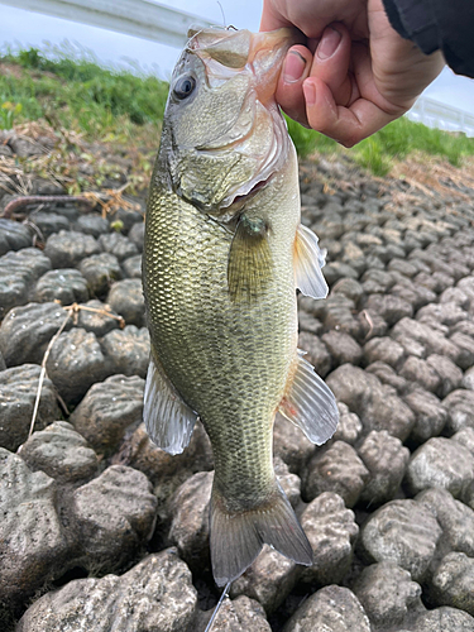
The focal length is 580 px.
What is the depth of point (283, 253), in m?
0.491
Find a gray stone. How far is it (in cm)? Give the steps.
Position in the image: (114, 516)
Endpoints: (101, 569), (128, 468)
Size in pixels = √((128 − 101)² + (569 − 468)²) = 105 px
Physical size ≈ 10.0 cm
Depth = focal length × physical size / size in pixels = 580 × 10.0 / 105 = 55.2 cm
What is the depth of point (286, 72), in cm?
49.1
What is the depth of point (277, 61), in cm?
48.1
